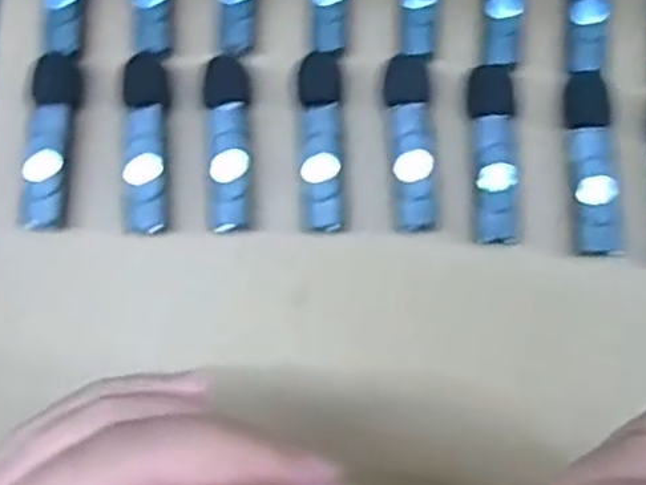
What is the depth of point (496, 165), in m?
0.285
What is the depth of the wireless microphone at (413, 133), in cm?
29.4
